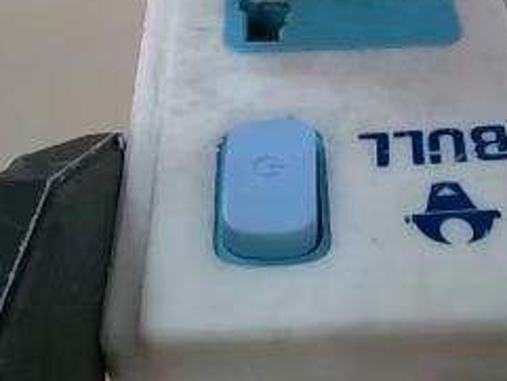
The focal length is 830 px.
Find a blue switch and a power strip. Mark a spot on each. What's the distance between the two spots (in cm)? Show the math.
Blue switch: at (270, 171), depth ≈ 9.1 cm
Power strip: at (369, 259), depth ≈ 8.6 cm
Offset across the image ≈ 1.3 cm
Depth offset = 9.1 - 8.6 = 0.5 cm
Straight-line distance = √(offset across the image² + depth offset²) = √(1.3² + 0.5²) = 1.4 cm
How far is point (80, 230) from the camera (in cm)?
8.0
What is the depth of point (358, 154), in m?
0.096
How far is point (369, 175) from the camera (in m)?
0.093
